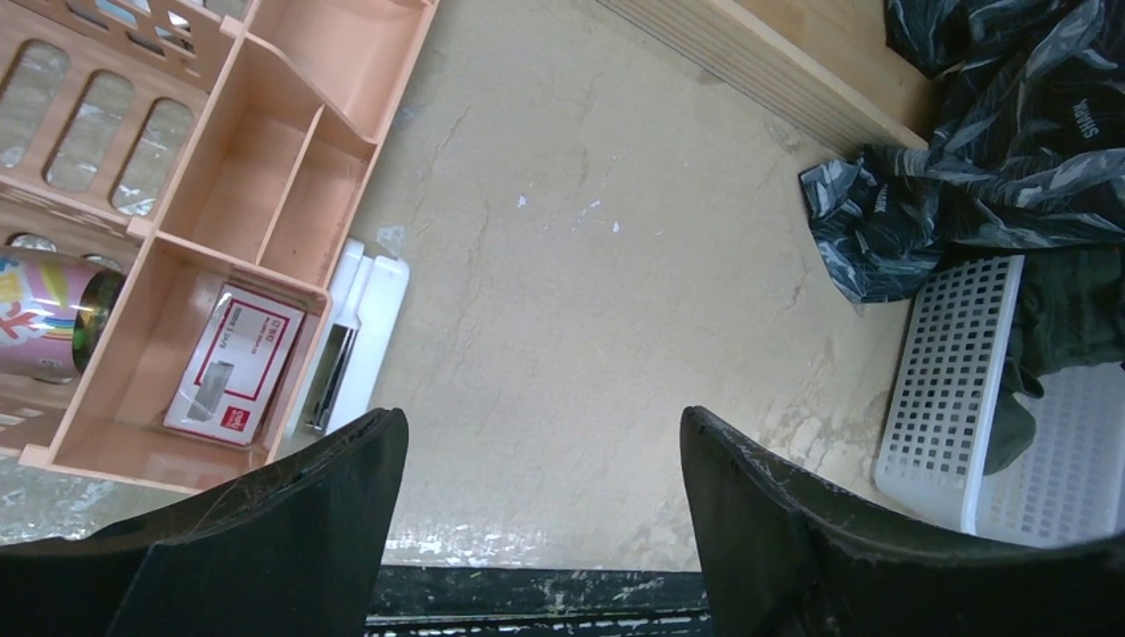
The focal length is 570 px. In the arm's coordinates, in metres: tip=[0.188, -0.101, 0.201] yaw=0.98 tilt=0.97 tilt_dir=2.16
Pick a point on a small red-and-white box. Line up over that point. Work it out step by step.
Small red-and-white box: at (232, 378)
Going straight down, the gripper lands at: (384, 379)
Gap right in the image ≈ -0.074 m
Gap up in the image ≈ 0.003 m
Image right, in the arm's axes = (cos(yaw), sin(yaw)) = (cos(0.98), sin(0.98)) = (0.557, 0.830)
Image up, in the arm's axes = (-sin(yaw), cos(yaw)) = (-0.830, 0.557)
Move = gap right × image right + gap up × image up = -0.074 × (0.557, 0.830) + 0.003 × (-0.830, 0.557) = (-0.044, -0.060) m
Goal = tip + move = (0.188, -0.101) + (-0.044, -0.060) = (0.144, -0.161) m
Length of the move = √((-0.044)² + (-0.060)²) = 0.074 m
Lined up already (within 0.02 m)? 0.074 ≥ 0.02, so no
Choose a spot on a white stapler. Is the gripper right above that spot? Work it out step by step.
White stapler: at (352, 345)
Going straight down, the gripper lands at: (384, 379)
Gap right in the image ≈ -0.022 m
Gap up in the image ≈ 0.019 m
Image right, in the arm's axes = (cos(yaw), sin(yaw)) = (cos(0.98), sin(0.98)) = (0.557, 0.830)
Image up, in the arm's axes = (-sin(yaw), cos(yaw)) = (-0.830, 0.557)
Move = gap right × image right + gap up × image up = -0.022 × (0.557, 0.830) + 0.019 × (-0.830, 0.557) = (-0.028, -0.008) m
Goal = tip + move = (0.188, -0.101) + (-0.028, -0.008) = (0.160, -0.109) m
Length of the move = √((-0.028)² + (-0.008)²) = 0.029 m
Lined up (within 0.02 m)? 0.029 ≥ 0.02, so no
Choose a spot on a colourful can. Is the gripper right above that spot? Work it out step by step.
Colourful can: at (53, 320)
Going straight down, the gripper lands at: (384, 379)
Gap right in the image ≈ -0.132 m
Gap up in the image ≈ 0.027 m
Image right, in the arm's axes = (cos(yaw), sin(yaw)) = (cos(0.98), sin(0.98)) = (0.557, 0.830)
Image up, in the arm's axes = (-sin(yaw), cos(yaw)) = (-0.830, 0.557)
Move = gap right × image right + gap up × image up = -0.132 × (0.557, 0.830) + 0.027 × (-0.830, 0.557) = (-0.096, -0.095) m
Goal = tip + move = (0.188, -0.101) + (-0.096, -0.095) = (0.092, -0.196) m
Length of the move = √((-0.096)² + (-0.095)²) = 0.135 m
Lined up (within 0.02 m)? 0.135 ≥ 0.02, so no
